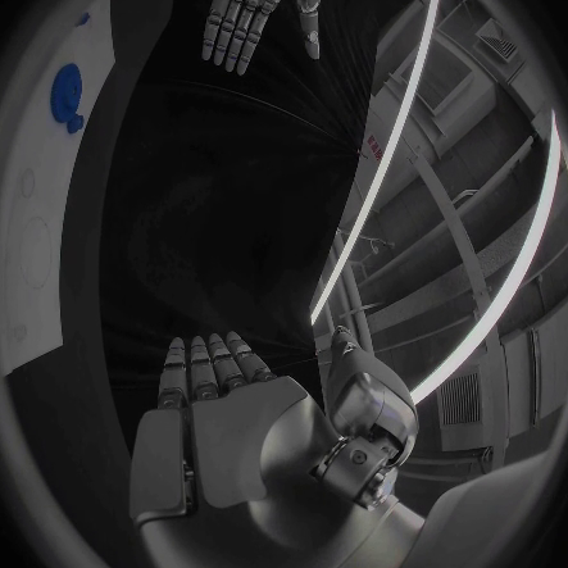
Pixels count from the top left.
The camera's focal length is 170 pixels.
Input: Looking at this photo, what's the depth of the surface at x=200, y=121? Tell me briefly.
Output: The camera is 47.6cm from the surface at x=200, y=121.
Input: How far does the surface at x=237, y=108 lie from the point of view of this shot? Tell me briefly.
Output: 55.3cm, roughly.
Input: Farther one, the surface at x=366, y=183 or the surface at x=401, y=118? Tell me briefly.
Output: It would be the surface at x=366, y=183.
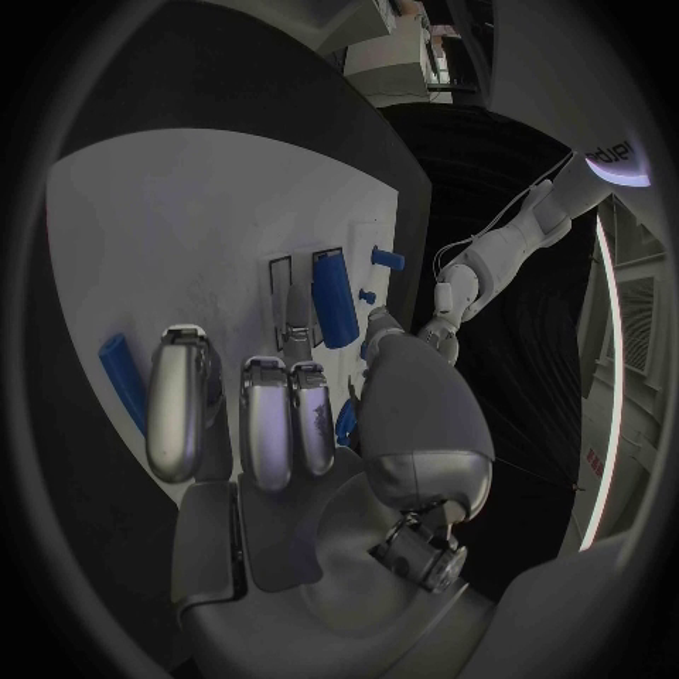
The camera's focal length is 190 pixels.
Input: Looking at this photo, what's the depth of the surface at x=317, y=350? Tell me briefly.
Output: The camera is 20.4cm from the surface at x=317, y=350.
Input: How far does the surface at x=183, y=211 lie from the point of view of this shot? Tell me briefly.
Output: 7.0cm, roughly.
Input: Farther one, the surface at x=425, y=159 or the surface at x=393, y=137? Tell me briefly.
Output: It would be the surface at x=425, y=159.
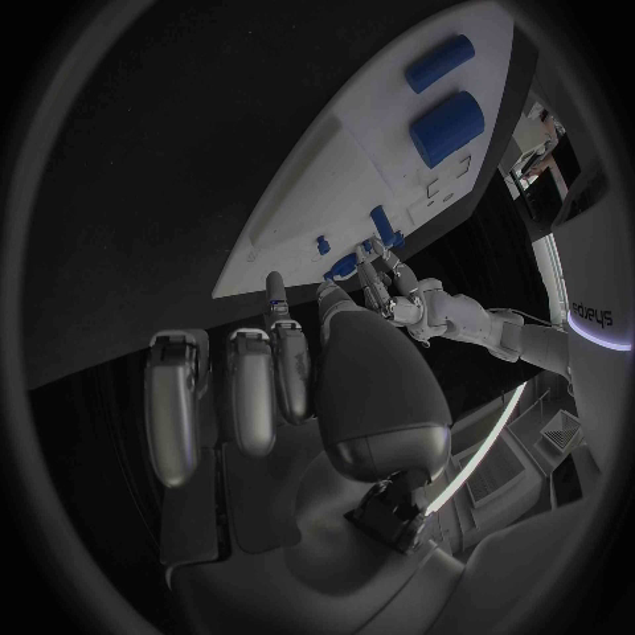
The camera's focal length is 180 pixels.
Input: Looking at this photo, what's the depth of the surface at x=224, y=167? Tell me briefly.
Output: The camera is 8.4cm from the surface at x=224, y=167.
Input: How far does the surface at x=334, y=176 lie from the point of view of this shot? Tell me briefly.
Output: 11.1cm, roughly.
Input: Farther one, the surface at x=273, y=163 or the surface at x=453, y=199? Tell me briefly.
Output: It would be the surface at x=453, y=199.
